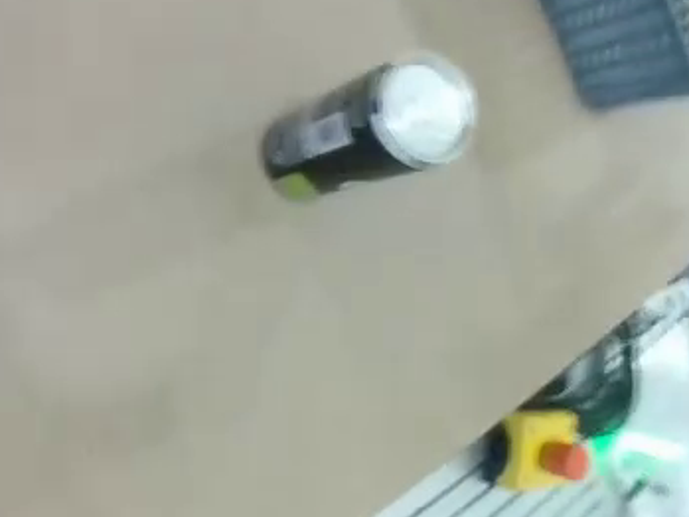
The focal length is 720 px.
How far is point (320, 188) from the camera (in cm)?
41.6
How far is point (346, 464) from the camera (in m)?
0.480
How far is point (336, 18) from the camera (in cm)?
44.5
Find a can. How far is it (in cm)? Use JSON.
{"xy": [399, 121], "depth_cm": 31.3}
